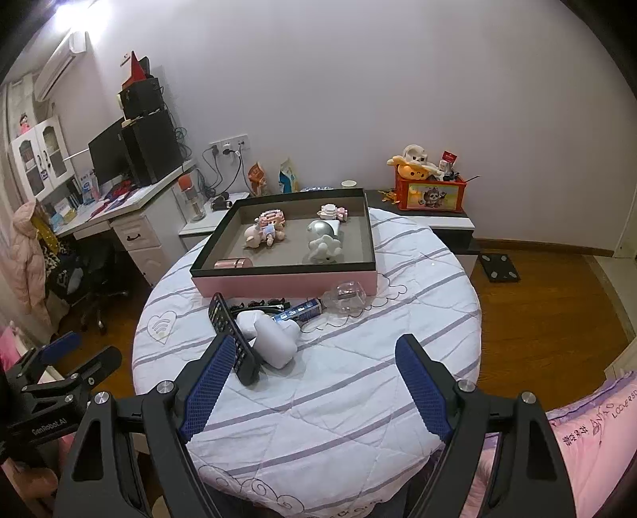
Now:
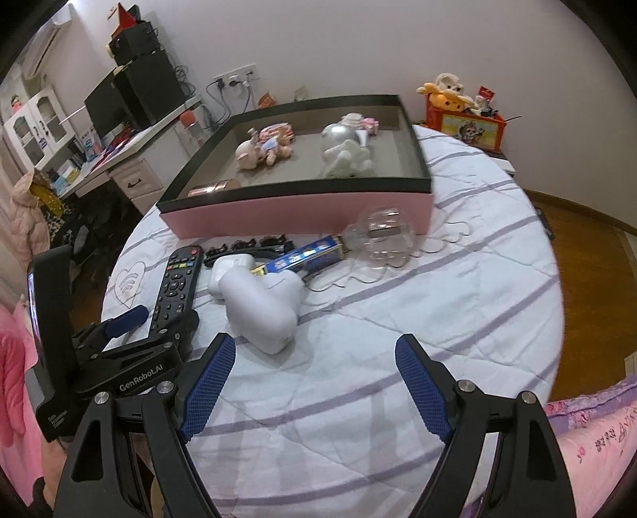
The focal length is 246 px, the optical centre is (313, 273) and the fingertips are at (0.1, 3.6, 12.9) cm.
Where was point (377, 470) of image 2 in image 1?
[350, 431]
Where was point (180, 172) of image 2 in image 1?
[204, 246]
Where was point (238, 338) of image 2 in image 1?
[260, 362]
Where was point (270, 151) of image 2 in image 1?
[270, 235]
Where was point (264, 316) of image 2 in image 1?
[279, 344]
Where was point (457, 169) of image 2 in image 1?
[403, 246]
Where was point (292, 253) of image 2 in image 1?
[290, 309]
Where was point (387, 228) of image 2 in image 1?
[349, 293]
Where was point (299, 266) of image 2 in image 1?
[295, 317]
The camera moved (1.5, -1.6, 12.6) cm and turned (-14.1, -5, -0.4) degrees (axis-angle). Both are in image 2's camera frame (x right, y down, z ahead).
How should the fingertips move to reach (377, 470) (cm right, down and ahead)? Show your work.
Match in image 1: (350, 431)
Lens distortion: too large to triangulate
Depth by eye ≈ 11.1 cm
Right of the camera ≈ 3.9 cm
Down from the camera ≈ 12.1 cm
From the fingertips = (right, down, depth) - fingertips = (3.9, 12.1, 11.1) - (0.1, 3.6, 12.9) = (3.8, 8.5, -1.8) cm
Would the fingertips close on that exact spot? no
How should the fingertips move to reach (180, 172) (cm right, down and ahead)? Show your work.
Match in image 1: (204, 246)
Lens distortion: too large to triangulate
Depth by eye ≈ 25.9 cm
Right of the camera ≈ -16.8 cm
Down from the camera ≈ -12.8 cm
From the fingertips = (right, down, depth) - fingertips = (-16.8, -12.8, 25.9) - (0.1, 3.6, 12.9) = (-16.9, -16.4, 13.0) cm
Would the fingertips close on that exact spot? no
